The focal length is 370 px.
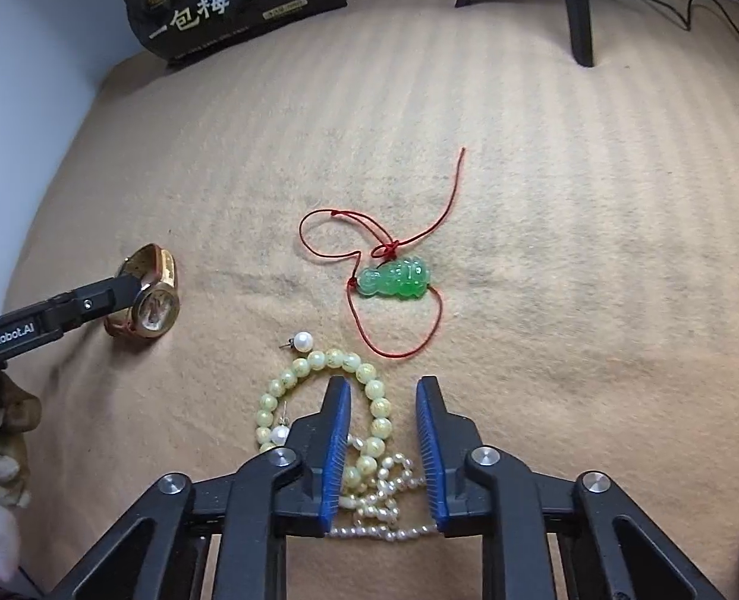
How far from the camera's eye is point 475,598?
9.8cm

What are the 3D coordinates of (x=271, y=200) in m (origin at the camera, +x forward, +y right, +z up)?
(0.191, -0.054, 0.054)

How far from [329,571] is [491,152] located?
0.200 m

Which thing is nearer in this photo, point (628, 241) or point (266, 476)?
point (266, 476)

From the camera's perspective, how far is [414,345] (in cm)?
14.0

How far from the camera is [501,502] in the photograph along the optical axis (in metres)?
0.061

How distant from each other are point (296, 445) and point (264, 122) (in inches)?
8.47

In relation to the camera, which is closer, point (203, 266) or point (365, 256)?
point (365, 256)

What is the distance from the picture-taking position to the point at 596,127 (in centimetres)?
14.5

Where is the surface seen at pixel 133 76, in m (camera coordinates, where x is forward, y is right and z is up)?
(0.388, -0.360, 0.332)

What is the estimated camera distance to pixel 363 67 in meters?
0.212

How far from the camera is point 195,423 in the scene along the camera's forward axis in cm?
16.0

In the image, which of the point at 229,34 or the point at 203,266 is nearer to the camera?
the point at 203,266

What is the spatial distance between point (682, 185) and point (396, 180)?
14.4 cm

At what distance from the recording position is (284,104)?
0.730 ft

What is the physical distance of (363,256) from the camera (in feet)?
0.527

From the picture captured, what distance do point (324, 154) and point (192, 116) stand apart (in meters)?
0.171
